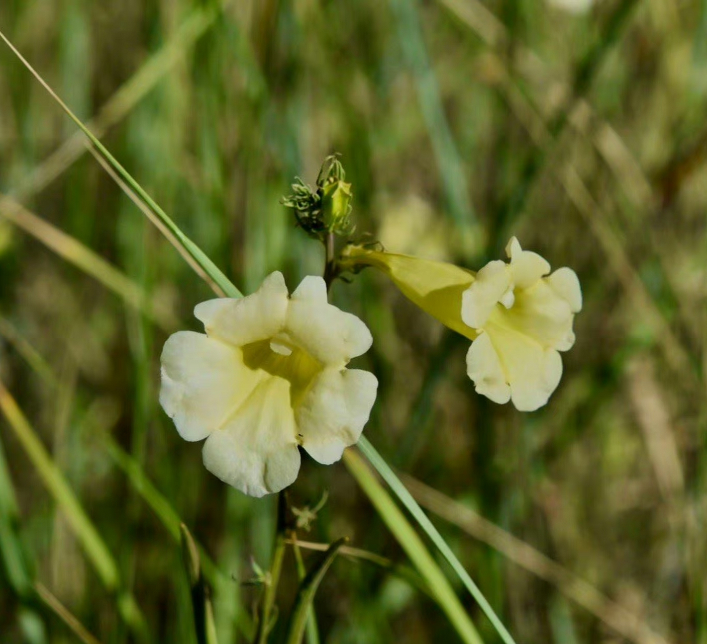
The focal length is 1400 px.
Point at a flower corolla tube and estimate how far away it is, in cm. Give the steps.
Position in the image: (496, 316)
Edge pixels: (350, 248), (560, 358)
Size in the image = sqrt((560 - 350)^2 + (358 - 248)^2) = 237 px
True size: about 3.9 cm
Depth = focal length * true size / size in the image = 1400 * 3.9 / 237 = 23.0 cm
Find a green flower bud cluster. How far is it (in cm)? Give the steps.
Position in the image: (323, 202)
Edge pixels: (317, 238), (331, 154)
Size in the image = sqrt((331 - 317)^2 + (238 - 154)^2) = 85 px
True size: about 1.4 cm
Depth = focal length * true size / size in the image = 1400 * 1.4 / 85 = 23.1 cm
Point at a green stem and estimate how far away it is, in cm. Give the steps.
Position in the image: (274, 573)
Edge pixels: (261, 642), (283, 491)
Size in the image = sqrt((283 - 261)^2 + (642 - 491)^2) = 153 px
True size: about 2.5 cm
Depth = focal length * true size / size in the image = 1400 * 2.5 / 153 = 22.9 cm
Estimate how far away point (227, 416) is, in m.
0.22
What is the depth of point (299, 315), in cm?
21.4
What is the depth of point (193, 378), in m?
0.22
